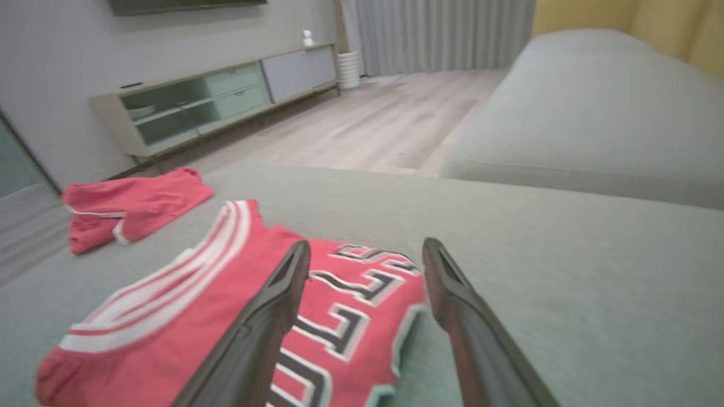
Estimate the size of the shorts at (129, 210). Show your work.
True size ~ 18.0 cm
Opposite edges: (71, 220), (209, 197)
Apparent size = sqrt((209 - 71)**2 + (220 - 197)**2) = 140 px
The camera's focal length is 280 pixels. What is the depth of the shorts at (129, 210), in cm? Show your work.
Distance from the camera = focal length * true size / apparent size = 280 * 18.0 / 140 = 36.0 cm
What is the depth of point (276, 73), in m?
2.196
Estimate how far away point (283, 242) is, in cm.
22.3
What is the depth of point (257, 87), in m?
2.091
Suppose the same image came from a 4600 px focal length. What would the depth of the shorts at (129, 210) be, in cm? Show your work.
Distance from the camera = focal length * true size / apparent size = 4600 * 18.0 / 140 = 591.4 cm
